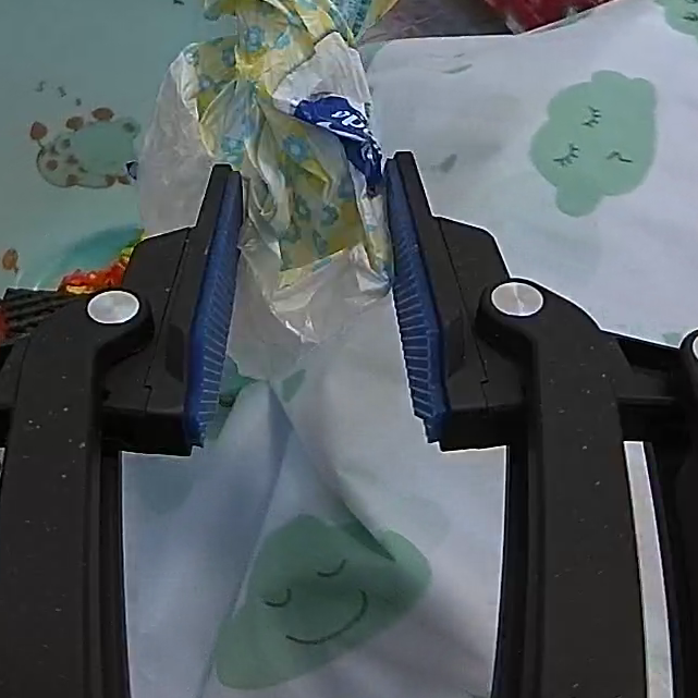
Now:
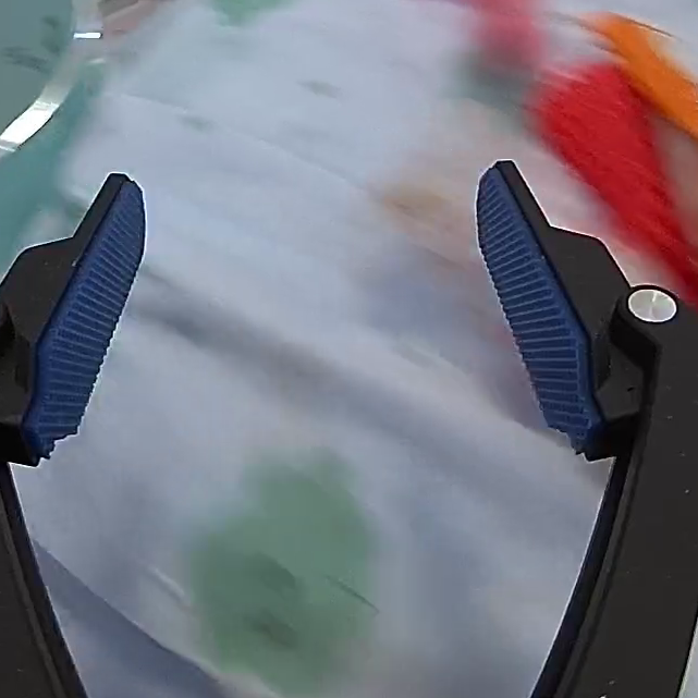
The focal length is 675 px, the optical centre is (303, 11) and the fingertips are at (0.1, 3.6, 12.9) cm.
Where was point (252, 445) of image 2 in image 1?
out of view
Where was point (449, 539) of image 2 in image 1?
out of view
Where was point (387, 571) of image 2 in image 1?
out of view
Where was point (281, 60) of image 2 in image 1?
[634, 280]
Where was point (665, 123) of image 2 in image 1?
out of view
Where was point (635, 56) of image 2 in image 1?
out of view
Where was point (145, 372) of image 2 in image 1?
out of view
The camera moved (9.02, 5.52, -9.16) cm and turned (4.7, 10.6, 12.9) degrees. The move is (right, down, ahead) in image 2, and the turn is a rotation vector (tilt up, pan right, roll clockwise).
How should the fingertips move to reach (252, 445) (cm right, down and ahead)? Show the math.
Match in image 1: out of view, so can't triangulate
Estimated depth ~ 14.5 cm
Right of the camera ~ -1.3 cm
Down from the camera ~ 11.0 cm
From the fingertips = (right, down, depth) - fingertips = (-1.3, 11.0, 14.5) - (0.1, 3.6, 12.9) = (-1.4, 7.4, 1.6) cm
Between the fingers? no
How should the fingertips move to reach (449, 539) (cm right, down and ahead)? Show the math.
Match in image 1: out of view, so can't triangulate
Estimated depth ~ 12.2 cm
Right of the camera ~ 3.5 cm
Down from the camera ~ 12.7 cm
From the fingertips = (right, down, depth) - fingertips = (3.5, 12.7, 12.2) - (0.1, 3.6, 12.9) = (3.4, 9.1, -0.7) cm
Between the fingers? no
